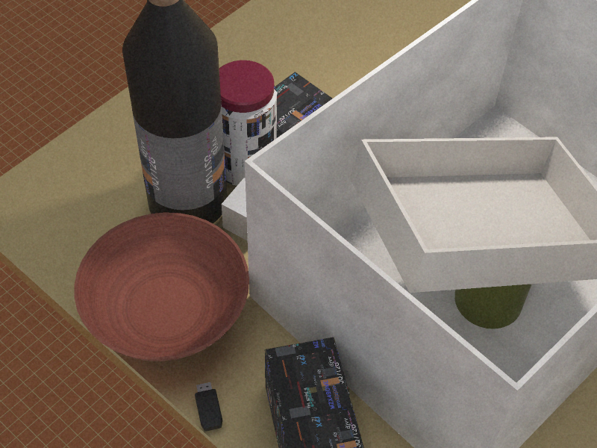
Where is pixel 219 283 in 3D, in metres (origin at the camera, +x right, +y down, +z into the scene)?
(-0.081, 0.061, 1.023)

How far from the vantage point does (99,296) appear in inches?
39.47

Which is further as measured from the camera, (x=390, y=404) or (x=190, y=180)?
(x=190, y=180)

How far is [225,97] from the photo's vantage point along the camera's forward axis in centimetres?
100.8

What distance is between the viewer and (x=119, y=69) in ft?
7.591

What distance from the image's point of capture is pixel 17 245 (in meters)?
1.062

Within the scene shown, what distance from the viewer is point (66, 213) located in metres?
1.088

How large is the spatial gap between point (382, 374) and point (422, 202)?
17.0 cm

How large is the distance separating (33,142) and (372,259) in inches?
51.90

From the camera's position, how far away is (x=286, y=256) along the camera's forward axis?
90.3cm

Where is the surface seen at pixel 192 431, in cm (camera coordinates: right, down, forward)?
(-10.2, 20.1, 95.8)

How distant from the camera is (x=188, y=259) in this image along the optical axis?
1042 millimetres

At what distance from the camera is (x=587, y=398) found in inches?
38.18

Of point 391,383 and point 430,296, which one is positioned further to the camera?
point 430,296

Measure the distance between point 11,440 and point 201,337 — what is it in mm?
926

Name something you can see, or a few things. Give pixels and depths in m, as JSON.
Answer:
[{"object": "jar", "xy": [246, 113], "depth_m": 1.017}, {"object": "tray", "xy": [480, 210], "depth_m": 0.954}]

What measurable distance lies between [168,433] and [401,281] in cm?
87.5

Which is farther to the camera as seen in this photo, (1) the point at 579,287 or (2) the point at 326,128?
(1) the point at 579,287
